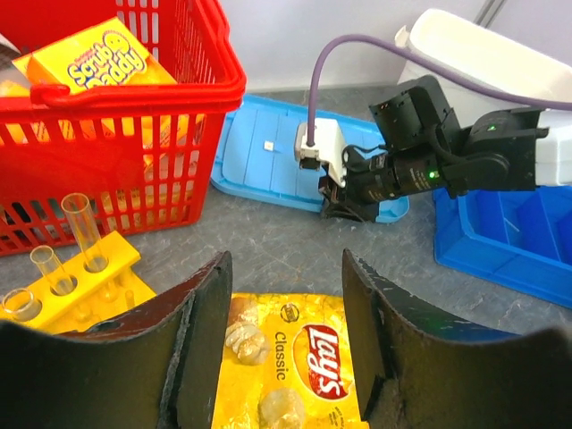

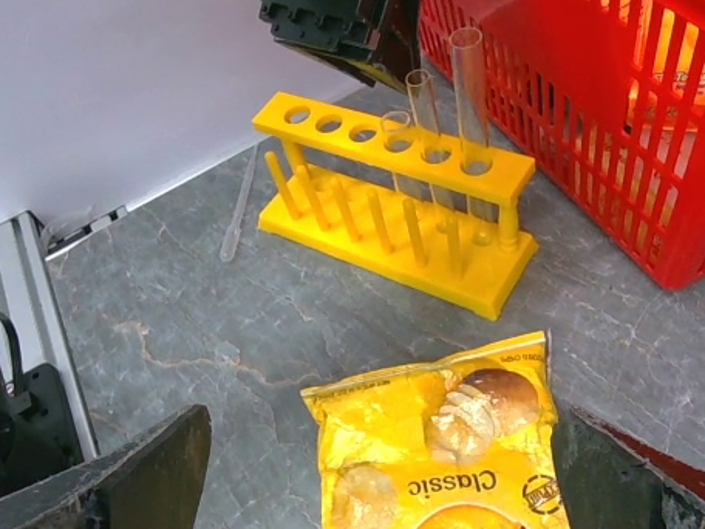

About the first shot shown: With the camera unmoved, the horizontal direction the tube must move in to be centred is right.
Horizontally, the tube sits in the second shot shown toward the right.
